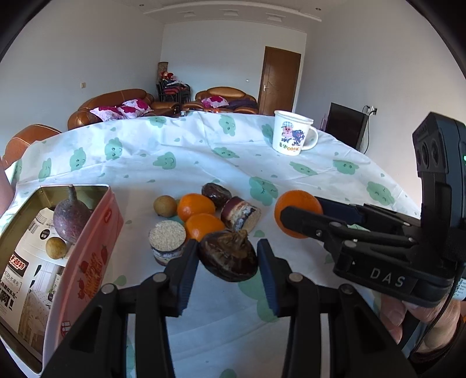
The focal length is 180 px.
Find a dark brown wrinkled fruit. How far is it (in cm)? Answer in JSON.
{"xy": [227, 253], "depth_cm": 10.4}
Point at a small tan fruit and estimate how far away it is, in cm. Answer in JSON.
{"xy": [165, 205], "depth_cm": 19.0}
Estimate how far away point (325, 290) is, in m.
0.069
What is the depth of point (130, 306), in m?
0.062
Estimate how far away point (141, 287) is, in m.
0.068
